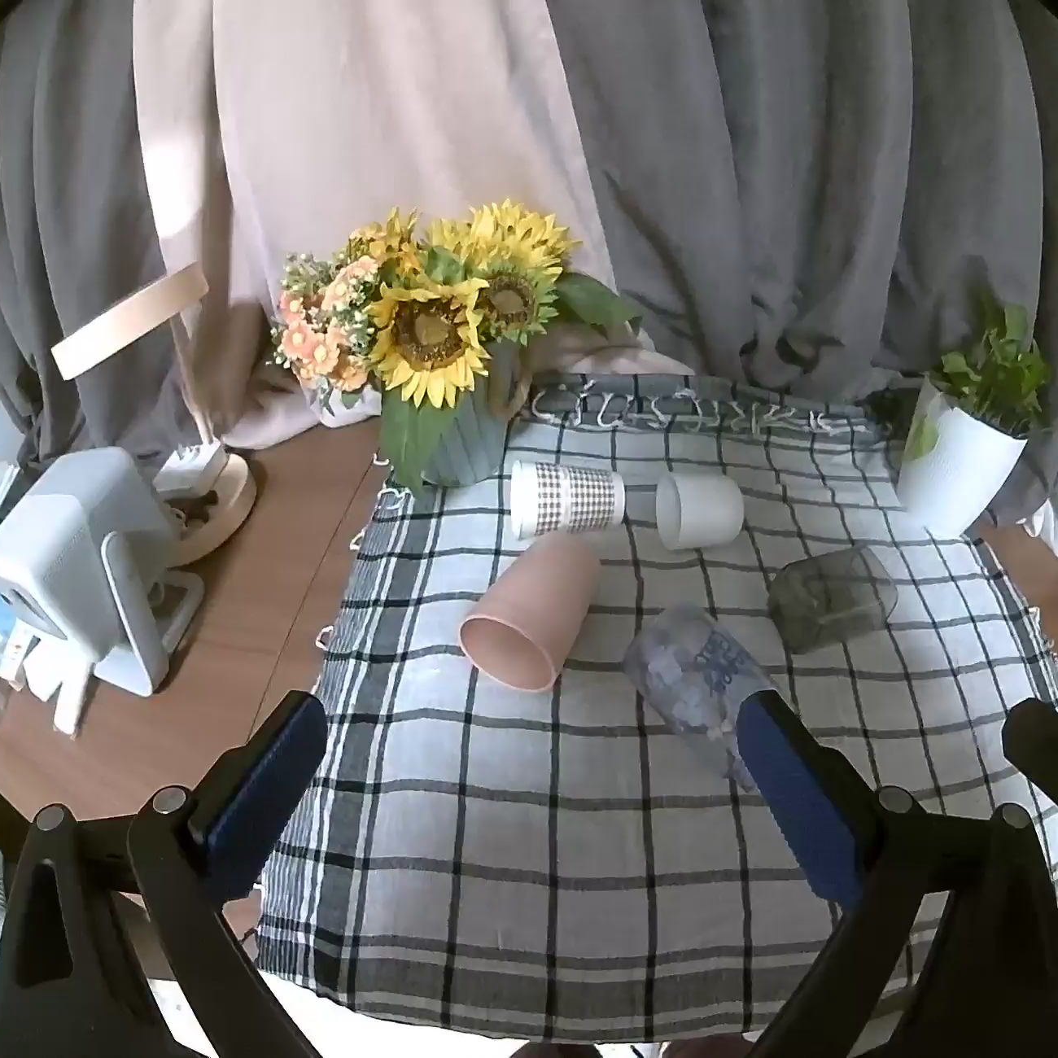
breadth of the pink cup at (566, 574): 2.6 inches
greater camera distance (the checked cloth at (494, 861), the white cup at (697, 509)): the white cup
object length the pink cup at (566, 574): 4.7 inches
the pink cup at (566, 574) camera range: 13.7 inches
